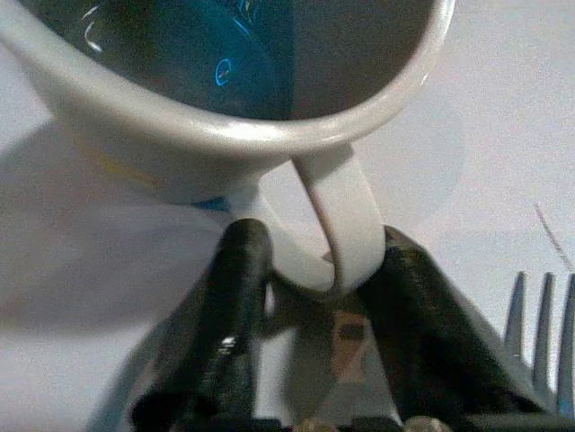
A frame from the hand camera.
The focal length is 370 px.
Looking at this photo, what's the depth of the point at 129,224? roughly 10.6cm
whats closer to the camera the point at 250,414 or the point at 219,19 the point at 250,414
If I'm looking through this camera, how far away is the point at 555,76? roughly 18.3cm
